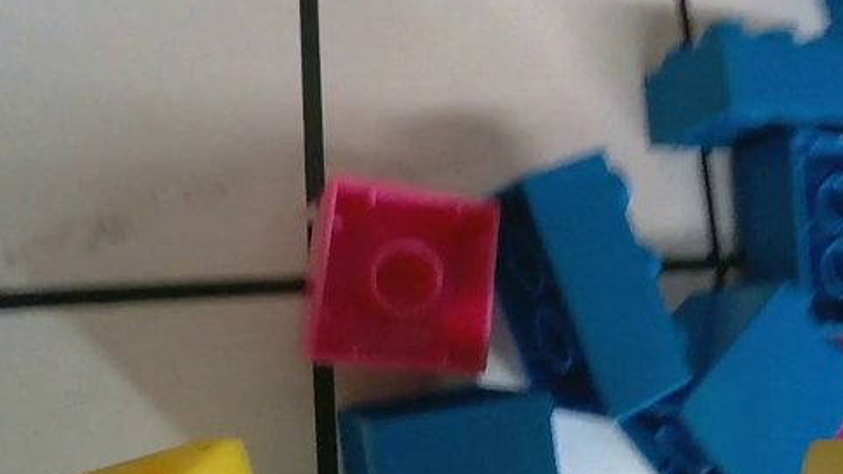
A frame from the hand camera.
**Would shifting the blue brick located at x=814, y=190 a little to the left in the picture bring it closer to the pink lego located at x=403, y=257 there?**
yes

**Someone behind the camera has a finger on the blue brick located at x=814, y=190. Should I tell them to slide it left or right to reach the pink lego located at x=403, y=257?**
left

